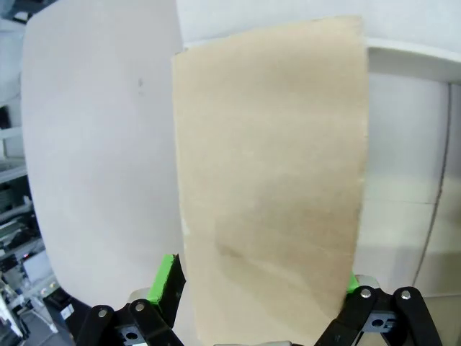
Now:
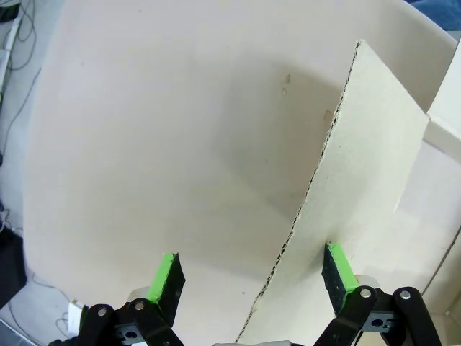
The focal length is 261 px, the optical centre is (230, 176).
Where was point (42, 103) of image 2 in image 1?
[30, 162]
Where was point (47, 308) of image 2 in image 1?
hidden
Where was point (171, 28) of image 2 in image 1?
[70, 83]
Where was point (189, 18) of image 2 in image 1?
[76, 70]
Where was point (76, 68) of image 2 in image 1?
[37, 132]
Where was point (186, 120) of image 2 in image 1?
[95, 146]
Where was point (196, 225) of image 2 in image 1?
[128, 227]
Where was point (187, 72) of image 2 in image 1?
[85, 110]
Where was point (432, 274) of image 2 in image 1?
[424, 244]
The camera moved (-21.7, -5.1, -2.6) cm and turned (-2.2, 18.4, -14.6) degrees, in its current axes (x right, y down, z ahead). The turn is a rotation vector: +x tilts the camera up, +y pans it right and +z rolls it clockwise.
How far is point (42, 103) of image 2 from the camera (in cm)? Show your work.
In image 1: (30, 162)
Lens distortion: too large to triangulate
Estimated depth ~ 28.7 cm
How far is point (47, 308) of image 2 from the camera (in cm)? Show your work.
In image 1: hidden, so can't triangulate
Estimated depth ~ 134.9 cm
